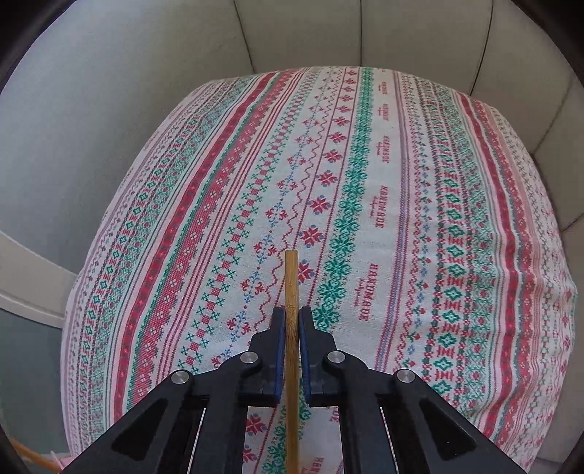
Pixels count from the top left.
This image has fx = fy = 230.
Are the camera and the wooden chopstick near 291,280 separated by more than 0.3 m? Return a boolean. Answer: false
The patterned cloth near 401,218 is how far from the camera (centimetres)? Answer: 16.7 cm
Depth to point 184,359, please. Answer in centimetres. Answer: 14.3 cm
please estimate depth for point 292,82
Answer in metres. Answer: 0.267 m
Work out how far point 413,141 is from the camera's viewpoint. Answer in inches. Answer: 7.8 in
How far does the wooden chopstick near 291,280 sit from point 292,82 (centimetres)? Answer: 31.3 cm
